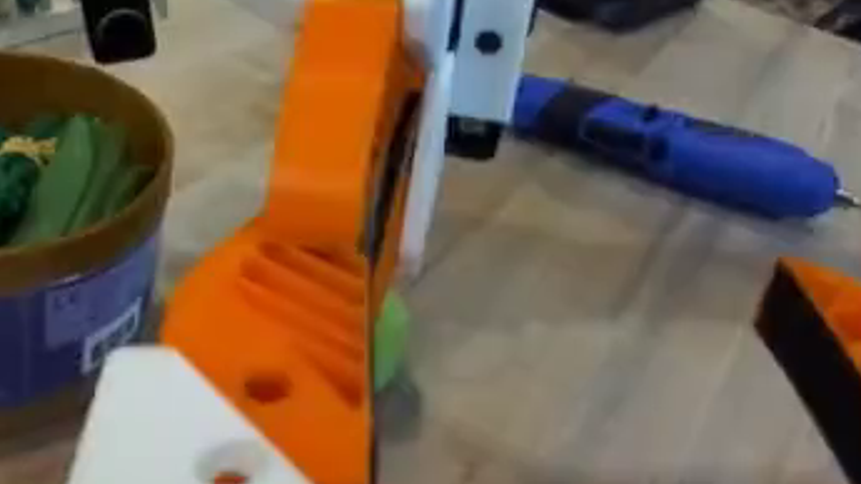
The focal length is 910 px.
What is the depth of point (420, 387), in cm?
40.0
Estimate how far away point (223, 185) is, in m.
0.501
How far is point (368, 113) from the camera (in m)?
0.164
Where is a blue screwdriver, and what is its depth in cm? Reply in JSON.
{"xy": [717, 163], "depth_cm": 55.1}
